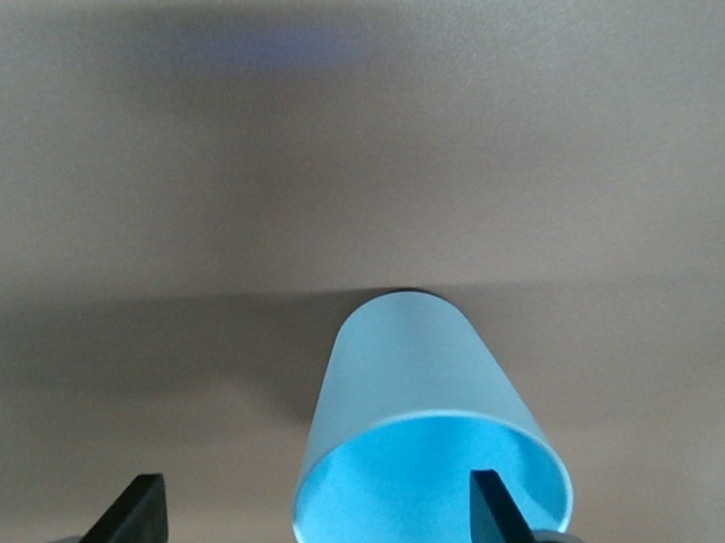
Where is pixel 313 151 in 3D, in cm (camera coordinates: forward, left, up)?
(18.5, 1.7, 4.2)

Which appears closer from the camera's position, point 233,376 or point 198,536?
point 233,376

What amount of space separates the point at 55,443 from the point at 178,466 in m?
0.059

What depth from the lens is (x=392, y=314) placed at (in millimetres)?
191

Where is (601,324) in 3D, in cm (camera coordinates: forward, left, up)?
(21.9, -10.1, -2.2)

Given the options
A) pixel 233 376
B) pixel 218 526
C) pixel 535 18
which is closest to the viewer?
pixel 535 18

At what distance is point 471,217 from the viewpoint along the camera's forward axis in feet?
0.647

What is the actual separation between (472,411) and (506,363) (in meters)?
0.101

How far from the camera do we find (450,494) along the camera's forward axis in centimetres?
18.7

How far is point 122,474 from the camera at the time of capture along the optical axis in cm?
25.2

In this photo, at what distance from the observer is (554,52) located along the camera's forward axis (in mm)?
173

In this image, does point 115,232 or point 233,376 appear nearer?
point 115,232

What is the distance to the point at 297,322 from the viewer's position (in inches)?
8.51

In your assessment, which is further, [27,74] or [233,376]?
[233,376]

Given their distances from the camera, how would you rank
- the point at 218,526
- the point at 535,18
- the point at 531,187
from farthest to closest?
1. the point at 218,526
2. the point at 531,187
3. the point at 535,18

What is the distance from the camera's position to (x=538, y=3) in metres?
0.166

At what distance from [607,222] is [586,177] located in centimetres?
2.1

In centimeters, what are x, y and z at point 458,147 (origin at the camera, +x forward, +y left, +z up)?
(18.6, -3.4, 4.4)

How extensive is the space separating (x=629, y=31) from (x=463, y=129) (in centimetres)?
6.0

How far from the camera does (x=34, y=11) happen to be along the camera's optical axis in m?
0.164

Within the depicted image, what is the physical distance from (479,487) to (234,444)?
146mm

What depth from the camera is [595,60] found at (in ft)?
0.571
